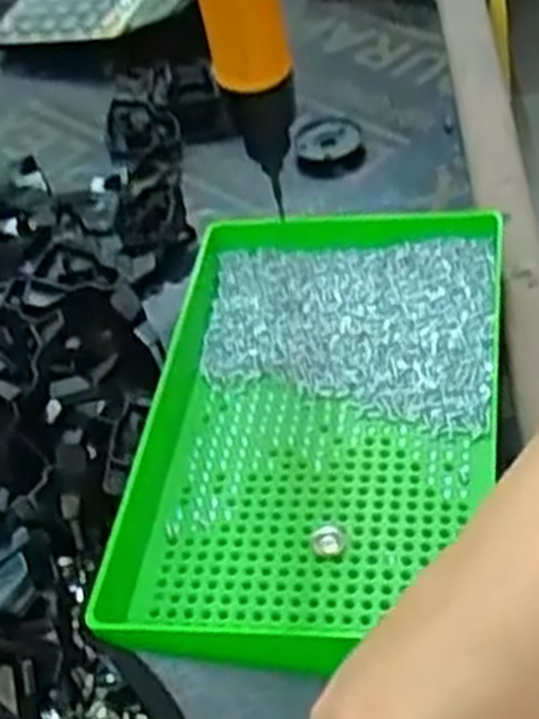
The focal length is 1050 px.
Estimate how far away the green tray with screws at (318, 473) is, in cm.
46.3
